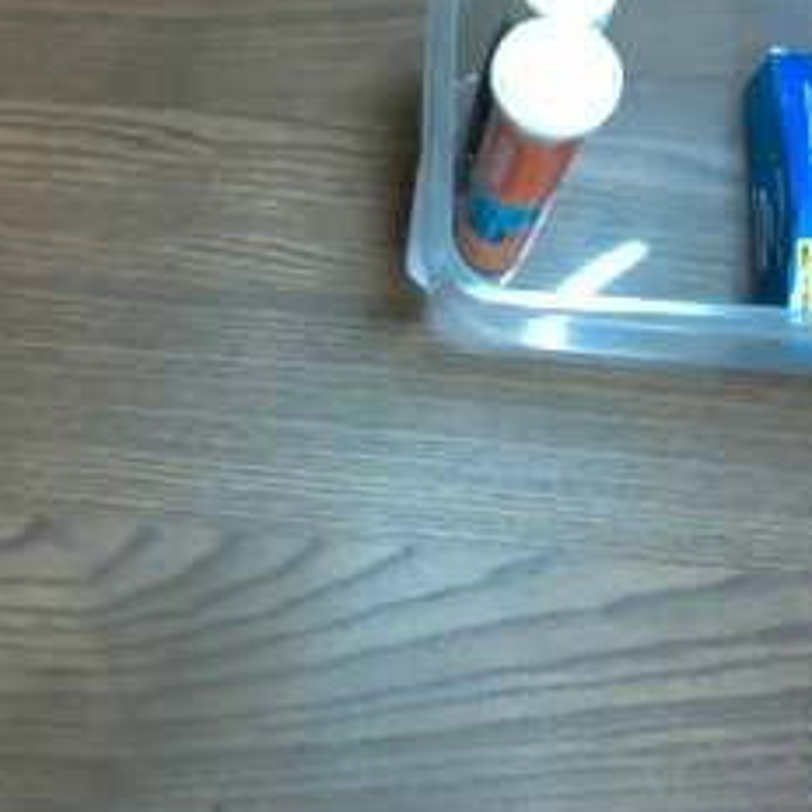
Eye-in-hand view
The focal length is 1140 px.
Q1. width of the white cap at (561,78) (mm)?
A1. 34 mm

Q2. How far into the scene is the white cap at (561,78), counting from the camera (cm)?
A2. 29.8 cm

